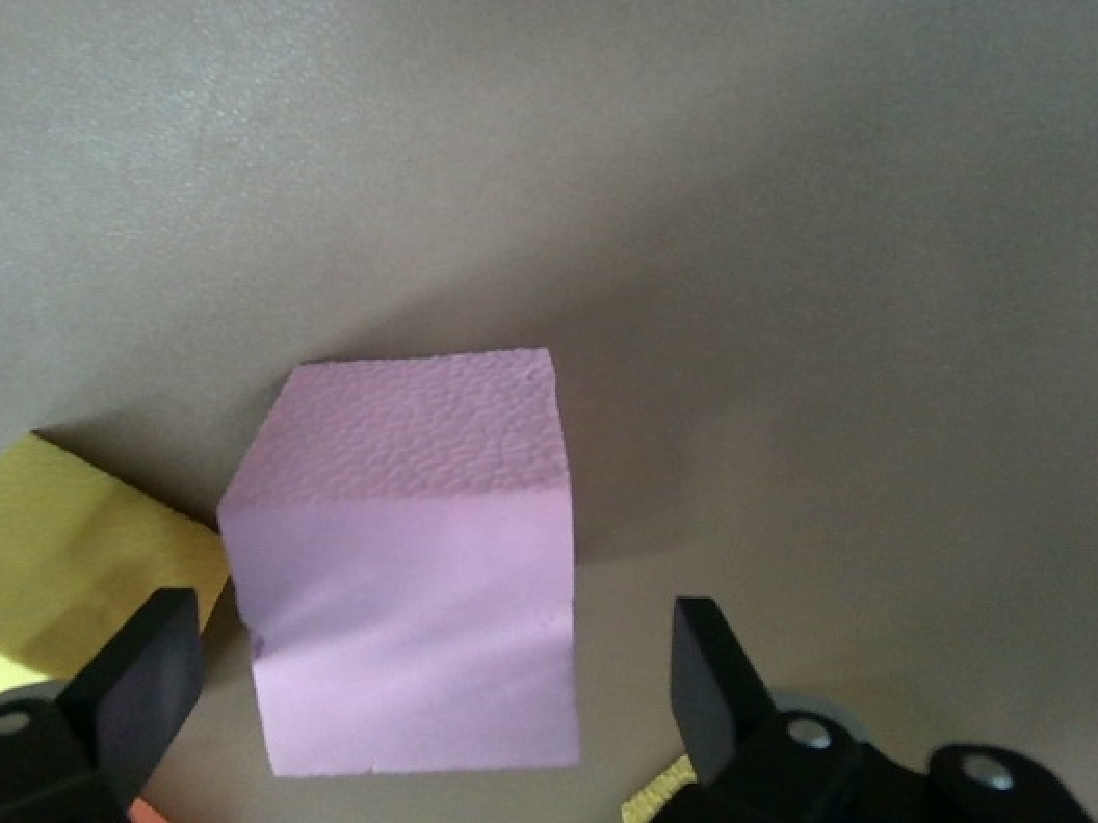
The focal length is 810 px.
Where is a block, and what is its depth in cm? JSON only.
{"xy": [394, 516], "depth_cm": 13.4}
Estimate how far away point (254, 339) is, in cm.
18.6
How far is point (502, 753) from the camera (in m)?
0.152
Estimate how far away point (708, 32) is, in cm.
16.2
